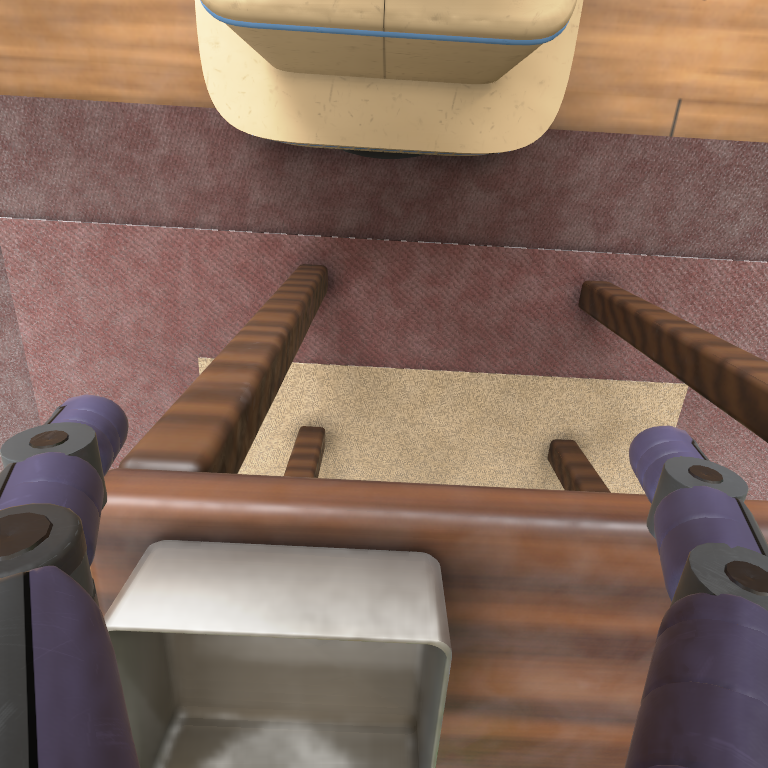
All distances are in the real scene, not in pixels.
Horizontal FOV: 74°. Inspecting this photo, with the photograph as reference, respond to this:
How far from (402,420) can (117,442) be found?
0.97m

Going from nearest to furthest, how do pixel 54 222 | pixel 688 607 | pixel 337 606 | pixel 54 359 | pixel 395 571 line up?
pixel 688 607 < pixel 337 606 < pixel 395 571 < pixel 54 222 < pixel 54 359

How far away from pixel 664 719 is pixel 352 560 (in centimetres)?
21.9

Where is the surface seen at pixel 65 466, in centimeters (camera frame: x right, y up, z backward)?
(-6.2, -1.6, -10.0)

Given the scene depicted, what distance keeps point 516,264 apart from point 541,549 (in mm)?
767

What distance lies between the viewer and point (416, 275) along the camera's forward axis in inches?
38.18

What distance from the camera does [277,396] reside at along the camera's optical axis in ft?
3.49

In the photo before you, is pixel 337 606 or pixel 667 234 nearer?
pixel 337 606

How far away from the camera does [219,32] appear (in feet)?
2.23

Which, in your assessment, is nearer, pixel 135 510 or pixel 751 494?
pixel 135 510

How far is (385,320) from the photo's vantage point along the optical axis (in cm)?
100.4

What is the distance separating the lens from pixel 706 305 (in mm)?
989

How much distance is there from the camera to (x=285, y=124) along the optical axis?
2.366 feet

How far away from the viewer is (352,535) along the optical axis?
27.8cm

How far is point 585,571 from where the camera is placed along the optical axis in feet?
0.94

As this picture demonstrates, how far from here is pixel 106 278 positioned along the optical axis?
0.97 m

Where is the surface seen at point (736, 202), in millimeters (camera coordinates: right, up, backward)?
(637, 328, -926)

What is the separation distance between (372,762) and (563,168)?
913 millimetres

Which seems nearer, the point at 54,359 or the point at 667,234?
the point at 667,234

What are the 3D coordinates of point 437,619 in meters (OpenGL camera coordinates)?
(0.025, -0.109, -0.237)

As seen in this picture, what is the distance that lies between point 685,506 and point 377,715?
301mm

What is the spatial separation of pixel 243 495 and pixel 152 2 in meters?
0.92

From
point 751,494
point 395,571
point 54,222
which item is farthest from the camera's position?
point 751,494
